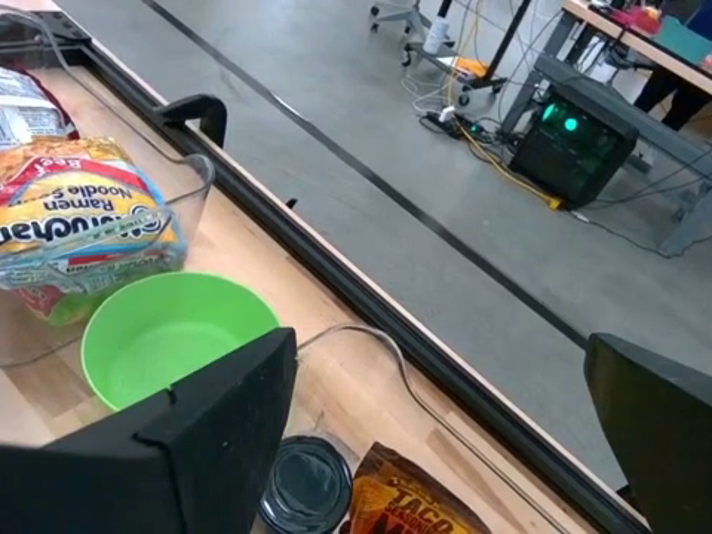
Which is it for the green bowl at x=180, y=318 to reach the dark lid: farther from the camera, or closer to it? closer
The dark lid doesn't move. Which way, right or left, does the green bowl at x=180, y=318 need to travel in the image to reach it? right
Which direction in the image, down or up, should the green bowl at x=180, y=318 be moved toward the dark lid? down
